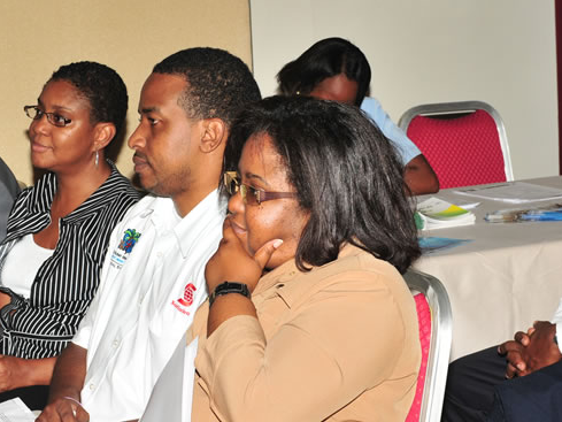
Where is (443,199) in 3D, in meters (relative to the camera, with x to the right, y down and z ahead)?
(0.60, -0.04, 3.47)

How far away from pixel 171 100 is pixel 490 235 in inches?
48.8

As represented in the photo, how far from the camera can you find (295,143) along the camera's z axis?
1583 mm

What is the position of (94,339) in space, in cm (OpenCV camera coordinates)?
(-44, 30, 214)

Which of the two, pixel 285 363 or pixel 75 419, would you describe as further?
pixel 75 419

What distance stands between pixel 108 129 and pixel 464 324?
1158 mm

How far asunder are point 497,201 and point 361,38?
5.90 ft

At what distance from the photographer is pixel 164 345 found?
1886mm

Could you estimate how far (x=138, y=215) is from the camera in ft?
7.26

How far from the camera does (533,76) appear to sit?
530 centimetres

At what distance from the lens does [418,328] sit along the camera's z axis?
160 centimetres

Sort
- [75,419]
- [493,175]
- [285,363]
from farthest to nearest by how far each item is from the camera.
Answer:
[493,175]
[75,419]
[285,363]

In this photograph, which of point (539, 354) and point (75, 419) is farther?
point (539, 354)

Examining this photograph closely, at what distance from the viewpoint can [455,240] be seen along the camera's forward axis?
9.22ft

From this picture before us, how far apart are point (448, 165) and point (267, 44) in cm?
118

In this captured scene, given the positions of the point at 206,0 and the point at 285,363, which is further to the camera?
the point at 206,0

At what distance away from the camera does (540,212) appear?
124 inches

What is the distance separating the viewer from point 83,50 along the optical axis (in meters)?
4.42

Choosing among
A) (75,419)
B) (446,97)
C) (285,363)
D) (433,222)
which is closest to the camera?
(285,363)

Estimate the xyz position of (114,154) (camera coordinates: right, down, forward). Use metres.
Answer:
(-0.80, -0.27, 4.40)

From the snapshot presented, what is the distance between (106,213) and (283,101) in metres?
0.88

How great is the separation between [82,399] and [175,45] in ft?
9.30

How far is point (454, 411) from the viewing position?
254cm
